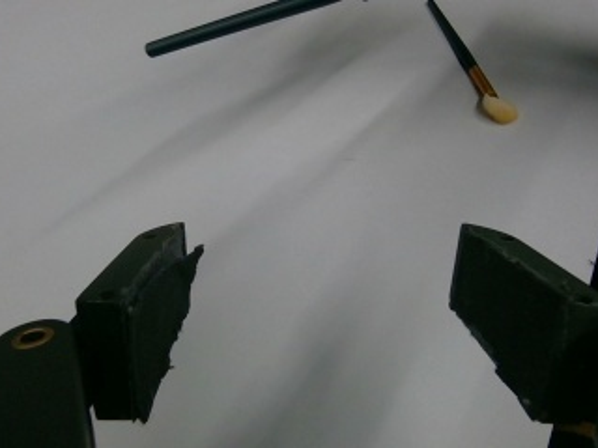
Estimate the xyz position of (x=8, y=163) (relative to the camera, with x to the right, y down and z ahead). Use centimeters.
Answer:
(-15.8, -3.3, 21.4)

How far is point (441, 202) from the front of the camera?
0.739ft

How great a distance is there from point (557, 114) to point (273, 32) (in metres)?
0.21

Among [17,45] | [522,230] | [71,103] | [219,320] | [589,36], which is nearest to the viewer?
[219,320]

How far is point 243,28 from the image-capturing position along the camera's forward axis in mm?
169

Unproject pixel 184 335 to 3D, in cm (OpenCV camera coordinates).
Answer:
(-4.8, 4.7, 16.8)

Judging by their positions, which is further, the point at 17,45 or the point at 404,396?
the point at 17,45

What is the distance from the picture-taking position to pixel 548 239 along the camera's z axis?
216mm

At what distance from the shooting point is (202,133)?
9.46 inches

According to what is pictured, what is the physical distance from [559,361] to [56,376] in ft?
0.26

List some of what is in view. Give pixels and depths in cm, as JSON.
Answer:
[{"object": "held brush handle", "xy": [240, 23], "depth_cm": 16.6}]

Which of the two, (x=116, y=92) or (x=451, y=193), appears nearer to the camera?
(x=451, y=193)

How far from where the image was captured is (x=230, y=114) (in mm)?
253

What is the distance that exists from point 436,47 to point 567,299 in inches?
11.81

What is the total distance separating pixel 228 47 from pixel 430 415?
266mm

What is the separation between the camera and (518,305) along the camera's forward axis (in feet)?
0.26

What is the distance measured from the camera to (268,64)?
0.29 m

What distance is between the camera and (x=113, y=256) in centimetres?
18.7
